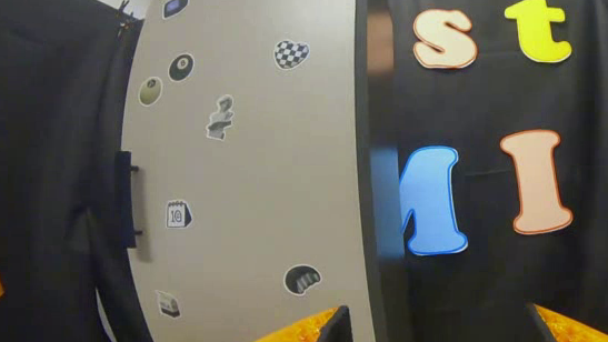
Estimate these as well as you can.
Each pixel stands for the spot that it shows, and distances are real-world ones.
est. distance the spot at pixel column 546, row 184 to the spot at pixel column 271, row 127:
69.6 centimeters
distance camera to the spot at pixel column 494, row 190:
77.0 centimeters
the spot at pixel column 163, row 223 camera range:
49.5 centimeters
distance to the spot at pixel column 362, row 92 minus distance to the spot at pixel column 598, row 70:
-28.4 centimeters
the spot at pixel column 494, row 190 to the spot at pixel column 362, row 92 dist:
56.2 centimeters
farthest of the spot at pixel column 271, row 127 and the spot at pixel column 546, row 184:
the spot at pixel column 546, row 184
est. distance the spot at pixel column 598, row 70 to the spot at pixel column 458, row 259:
72.3 centimeters
